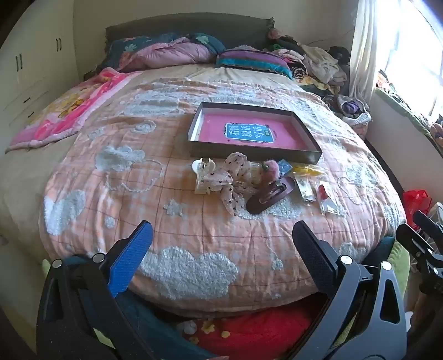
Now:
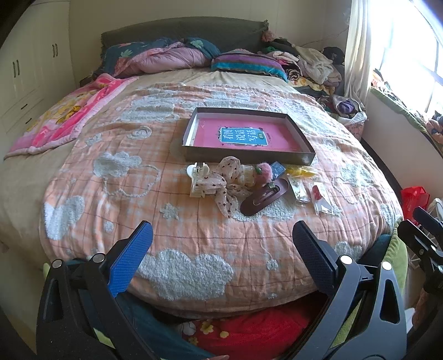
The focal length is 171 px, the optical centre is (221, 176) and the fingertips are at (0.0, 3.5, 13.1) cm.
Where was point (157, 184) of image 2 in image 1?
[161, 179]
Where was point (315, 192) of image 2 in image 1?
[321, 192]
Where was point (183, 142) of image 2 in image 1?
[188, 137]
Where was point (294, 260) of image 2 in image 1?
[299, 260]
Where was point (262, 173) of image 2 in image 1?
[269, 170]
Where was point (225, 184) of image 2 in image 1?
[231, 181]
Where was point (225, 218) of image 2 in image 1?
[231, 216]
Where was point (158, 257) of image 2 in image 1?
[160, 255]
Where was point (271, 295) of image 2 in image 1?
[275, 296]
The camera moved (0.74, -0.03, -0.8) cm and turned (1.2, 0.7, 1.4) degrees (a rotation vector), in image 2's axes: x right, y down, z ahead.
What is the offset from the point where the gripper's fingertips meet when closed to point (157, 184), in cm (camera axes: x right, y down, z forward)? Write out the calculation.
Same point in image 1: (161, 179)
Lens distortion: small
With the camera's turn undone = (161, 179) rotated by (-1.2, -0.7, -1.4) degrees = (159, 184)
Shift in x = 159 - 157 = 2 px, too small to triangulate
Depth ≈ 31.3 cm
Right of the camera ≈ -12.2 cm
Down from the camera ≈ 1.5 cm
Offset = (right, down, depth) - fingertips = (-12.2, 1.5, 31.3) - (0.0, 3.5, 13.1) = (-12.2, -2.0, 18.2) cm
Is that point where the fingertips would close? no
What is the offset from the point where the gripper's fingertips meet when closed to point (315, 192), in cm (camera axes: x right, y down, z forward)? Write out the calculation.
Same point in image 1: (321, 192)
Lens distortion: too large to triangulate
Depth ≈ 31.5 cm
Right of the camera ≈ 19.7 cm
Down from the camera ≈ 3.4 cm
Offset = (right, down, depth) - fingertips = (19.7, 3.4, 31.5) - (0.0, 3.5, 13.1) = (19.7, -0.1, 18.4) cm
Is that point where the fingertips would close? no
